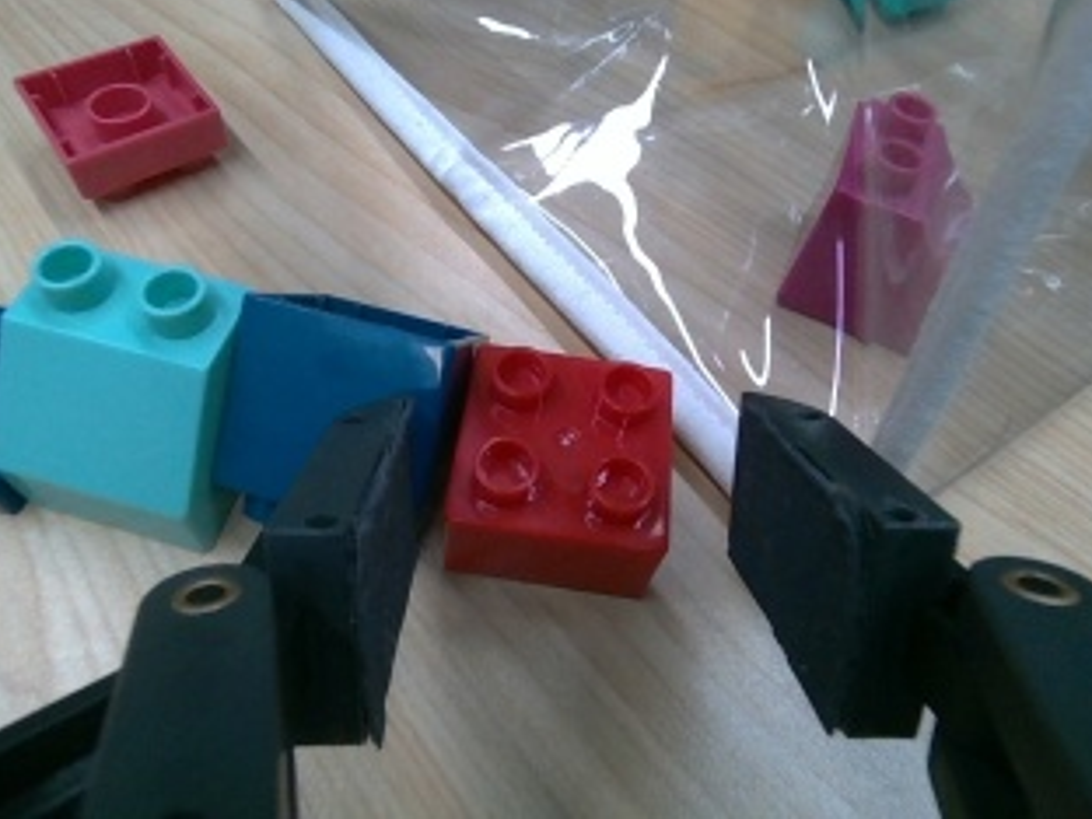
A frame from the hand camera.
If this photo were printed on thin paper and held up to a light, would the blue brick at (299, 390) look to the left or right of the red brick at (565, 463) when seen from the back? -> Right.
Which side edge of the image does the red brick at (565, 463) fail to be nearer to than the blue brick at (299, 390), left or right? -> Left.
